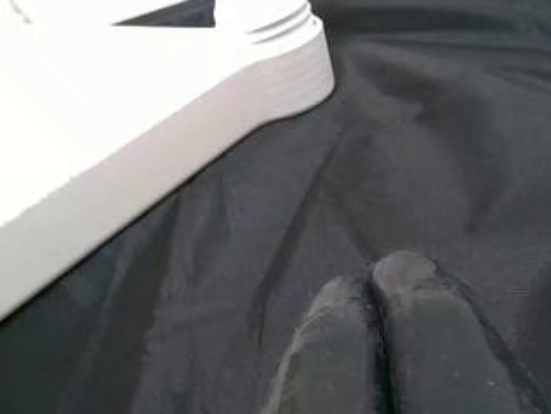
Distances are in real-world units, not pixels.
The point at (82, 193) lies at a distance from the point at (159, 11) of about 33.8 cm.
Comparing the point at (548, 293) and the point at (327, 411), the smaller distance from the camera belongs to the point at (327, 411).
The point at (327, 411) lies at a distance from the point at (475, 388) of about 1.4 cm.
As for the point at (82, 193) and the point at (452, 6), the farther away is the point at (452, 6).
